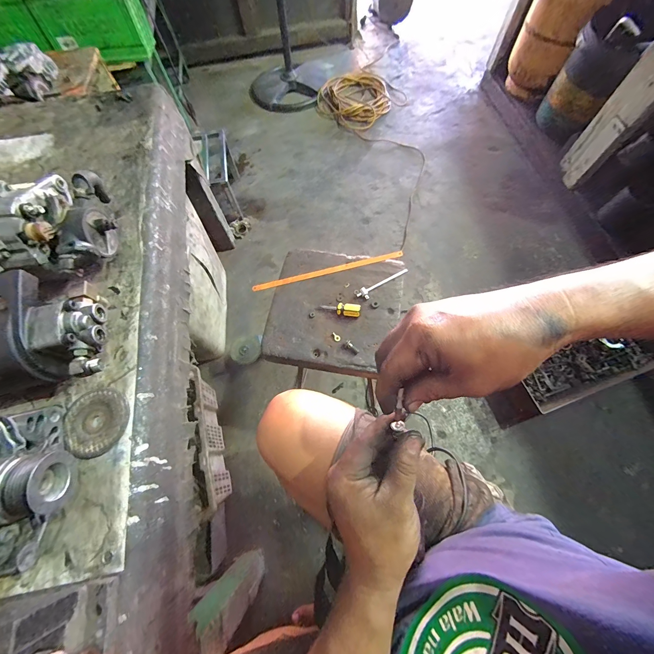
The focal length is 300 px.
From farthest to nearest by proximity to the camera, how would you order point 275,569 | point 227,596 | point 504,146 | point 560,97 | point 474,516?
point 504,146 > point 560,97 > point 275,569 > point 227,596 > point 474,516

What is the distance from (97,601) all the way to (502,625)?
1.358 ft

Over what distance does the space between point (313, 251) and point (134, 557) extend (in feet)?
1.820

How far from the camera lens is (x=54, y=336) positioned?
37.4 centimetres

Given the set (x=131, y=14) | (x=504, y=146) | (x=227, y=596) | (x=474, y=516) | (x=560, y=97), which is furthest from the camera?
(x=504, y=146)

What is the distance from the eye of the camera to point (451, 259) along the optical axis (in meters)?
1.181

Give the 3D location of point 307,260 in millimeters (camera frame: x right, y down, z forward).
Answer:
(-41, -139, 617)

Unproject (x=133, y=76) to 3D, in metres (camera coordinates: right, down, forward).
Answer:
(-0.792, -1.028, 1.215)

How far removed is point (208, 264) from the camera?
90.8cm

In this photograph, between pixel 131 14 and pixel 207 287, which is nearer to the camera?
pixel 207 287

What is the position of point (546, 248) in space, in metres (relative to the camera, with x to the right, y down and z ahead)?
(0.919, -0.329, 1.241)

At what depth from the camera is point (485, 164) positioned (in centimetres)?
139.7

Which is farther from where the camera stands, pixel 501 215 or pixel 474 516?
pixel 501 215

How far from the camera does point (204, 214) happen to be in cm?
110.7

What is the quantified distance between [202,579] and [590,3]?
7.355 feet

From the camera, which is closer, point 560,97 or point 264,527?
point 264,527

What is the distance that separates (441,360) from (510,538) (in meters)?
0.303

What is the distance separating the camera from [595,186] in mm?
1190

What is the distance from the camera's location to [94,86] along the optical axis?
103.5 cm

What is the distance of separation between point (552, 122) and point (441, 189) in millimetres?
580

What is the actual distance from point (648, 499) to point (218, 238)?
160.8cm

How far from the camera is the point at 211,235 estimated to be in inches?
45.43

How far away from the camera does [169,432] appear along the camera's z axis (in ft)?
1.556
